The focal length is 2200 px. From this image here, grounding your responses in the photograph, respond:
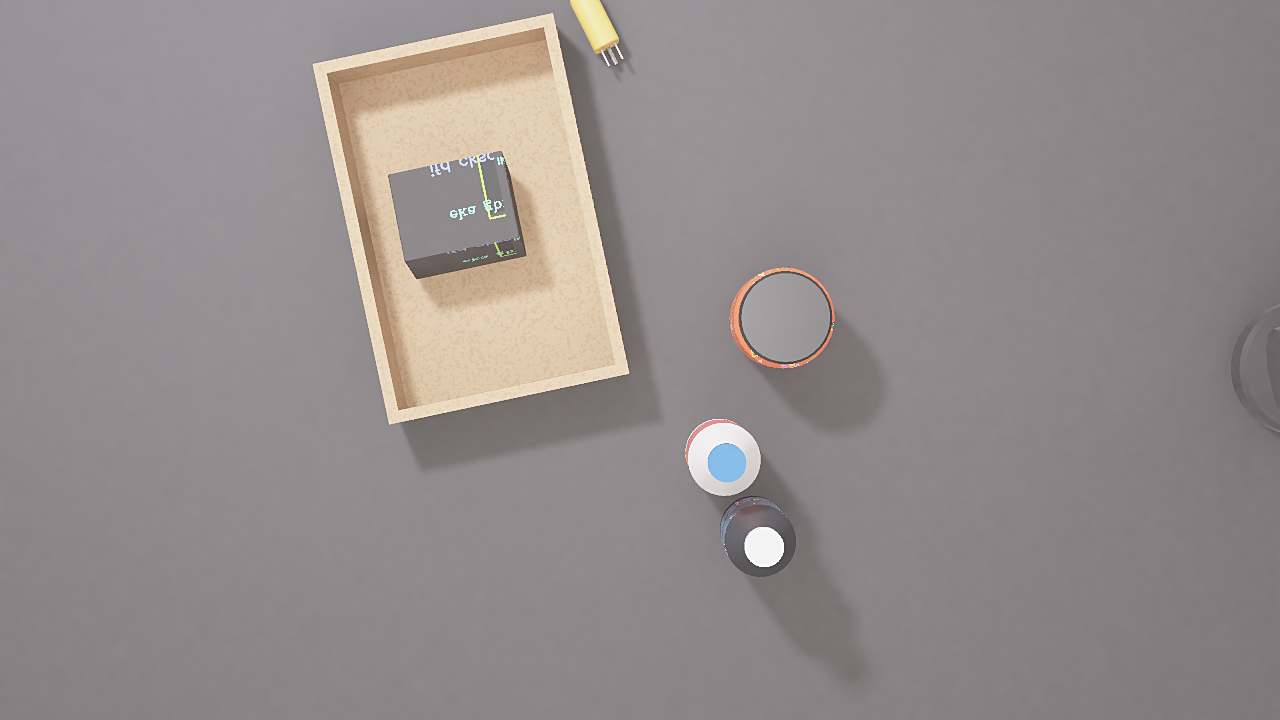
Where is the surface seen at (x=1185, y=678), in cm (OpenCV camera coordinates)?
(46.3, 27.1, 187.3)

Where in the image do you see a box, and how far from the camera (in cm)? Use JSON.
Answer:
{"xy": [457, 215], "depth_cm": 179.2}

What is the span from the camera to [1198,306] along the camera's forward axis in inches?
73.67

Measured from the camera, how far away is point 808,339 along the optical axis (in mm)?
1762

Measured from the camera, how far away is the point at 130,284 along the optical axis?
1871mm

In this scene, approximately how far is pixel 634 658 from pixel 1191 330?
0.549 metres

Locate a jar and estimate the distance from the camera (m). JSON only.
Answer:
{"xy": [782, 318], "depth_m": 1.762}

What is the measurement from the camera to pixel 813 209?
1.871m

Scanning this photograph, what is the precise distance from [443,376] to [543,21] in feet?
1.022

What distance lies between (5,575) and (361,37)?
1.797ft

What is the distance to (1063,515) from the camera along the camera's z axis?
6.143 ft

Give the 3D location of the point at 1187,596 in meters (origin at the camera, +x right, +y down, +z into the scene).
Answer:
(0.465, 0.201, 1.873)

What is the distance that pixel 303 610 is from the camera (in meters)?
1.873

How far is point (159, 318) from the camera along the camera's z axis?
1871 mm

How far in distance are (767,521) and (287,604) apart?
1.417 ft

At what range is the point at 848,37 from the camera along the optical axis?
1.870 m
